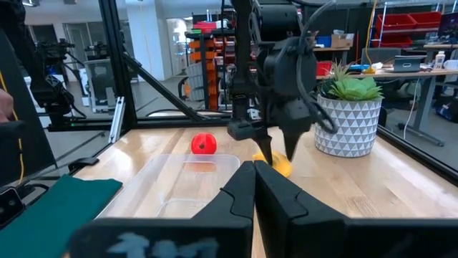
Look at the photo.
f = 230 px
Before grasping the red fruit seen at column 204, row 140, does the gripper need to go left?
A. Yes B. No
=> A
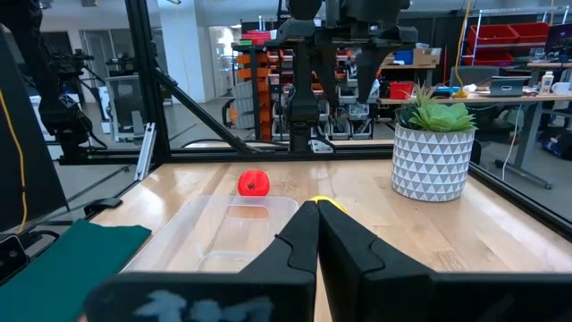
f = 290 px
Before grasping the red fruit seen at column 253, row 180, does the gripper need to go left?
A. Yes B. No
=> A
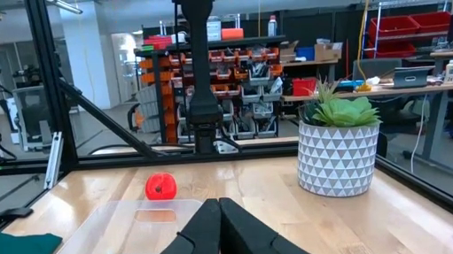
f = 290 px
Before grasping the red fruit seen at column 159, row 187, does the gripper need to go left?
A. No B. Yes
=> B
